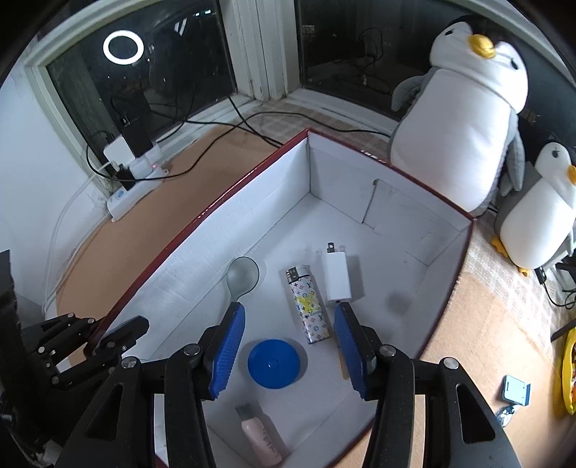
Q1. Tell me the distance from the viewpoint to pixel x=279, y=253.
A1. Maybe 25.5 centimetres.

Q2. Find the depth of pixel x=135, y=188.
A2. I'd estimate 30.8 centimetres.

Q3. the depth at pixel x=220, y=315?
A3. Depth: 22.6 centimetres.

Q4. From where the camera is, is pixel x=374, y=186 the more distant one compared to pixel x=194, y=206? Reply YES or NO.
A4. NO

